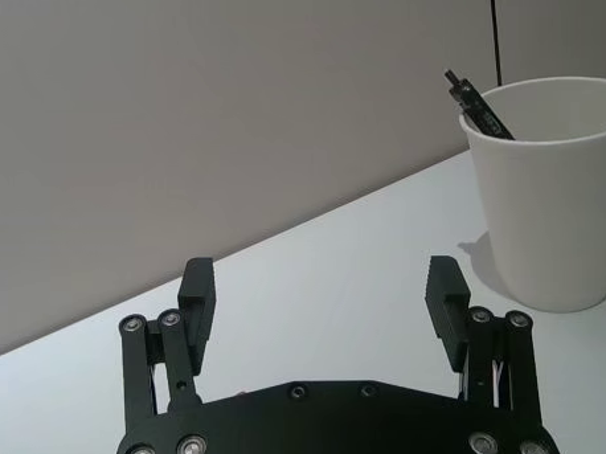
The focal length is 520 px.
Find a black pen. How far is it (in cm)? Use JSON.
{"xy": [467, 97], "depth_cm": 27.7}
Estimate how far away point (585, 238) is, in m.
0.260
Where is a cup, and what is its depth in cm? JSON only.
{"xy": [556, 183], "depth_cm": 24.5}
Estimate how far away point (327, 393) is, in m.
0.114
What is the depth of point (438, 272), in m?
0.166
